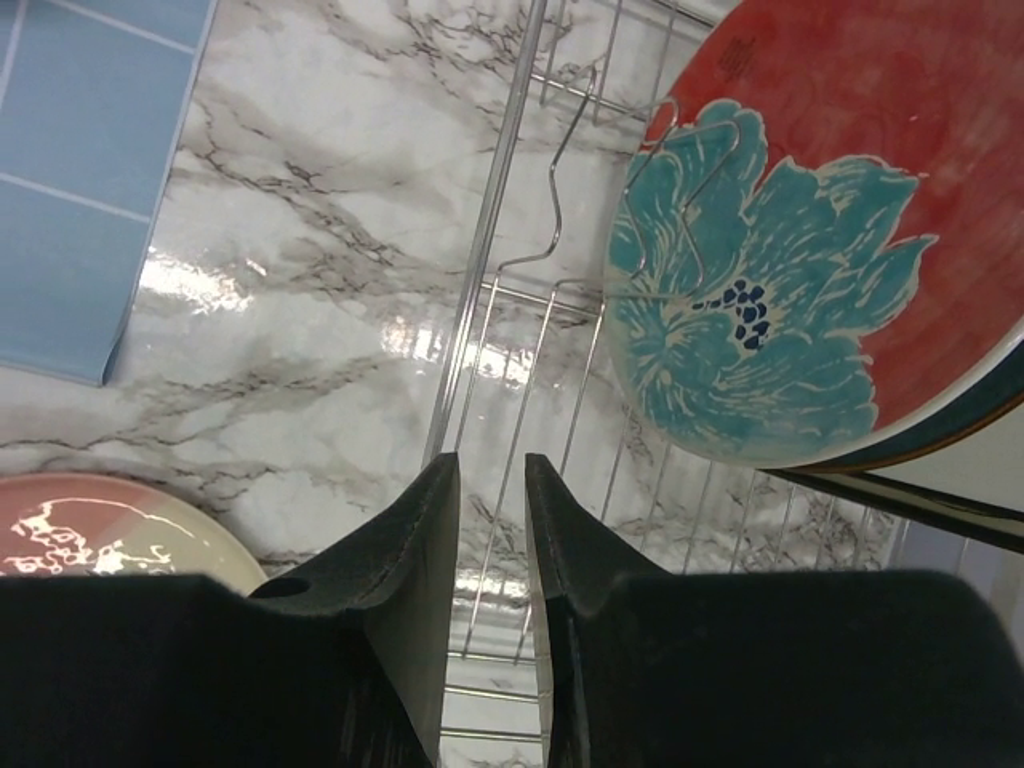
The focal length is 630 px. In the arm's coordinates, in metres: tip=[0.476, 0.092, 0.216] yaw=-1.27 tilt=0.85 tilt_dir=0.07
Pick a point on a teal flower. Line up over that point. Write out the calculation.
Teal flower: at (748, 368)
Spot straight below the gripper: (410, 406)
Offset right in the picture ≈ 0.128 m
Offset up in the picture ≈ 0.021 m
Picture right, in the arm's axes = (cos(yaw), sin(yaw)) = (cos(-1.27), sin(-1.27)) = (0.296, -0.955)
Picture up, in the arm's axes = (-sin(yaw), cos(yaw)) = (0.955, 0.296)
Move = offset right × picture right + offset up × picture up = 0.128 × (0.296, -0.955) + 0.021 × (0.955, 0.296) = (0.058, -0.116) m
Target = tip + move = (0.476, 0.092) + (0.058, -0.116) = (0.534, -0.024) m
Distance to move = √(0.058² + (-0.116)²) = 0.130 m
Already lined up (within 0.02 m)? 0.130 ≥ 0.02, so no
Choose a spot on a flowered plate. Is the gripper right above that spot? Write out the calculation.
Flowered plate: at (826, 207)
Spot straight below the gripper: (410, 406)
Offset right in the picture ≈ 0.150 m
Offset up in the picture ≈ 0.084 m
Picture right, in the arm's axes = (cos(yaw), sin(yaw)) = (cos(-1.27), sin(-1.27)) = (0.296, -0.955)
Picture up, in the arm's axes = (-sin(yaw), cos(yaw)) = (0.955, 0.296)
Move = offset right × picture right + offset up × picture up = 0.150 × (0.296, -0.955) + 0.084 × (0.955, 0.296) = (0.125, -0.118) m
Target = tip + move = (0.476, 0.092) + (0.125, -0.118) = (0.601, -0.026) m
Distance to move = √(0.125² + (-0.118)²) = 0.172 m
Lined up (within 0.02 m)? 0.172 ≥ 0.02, so no
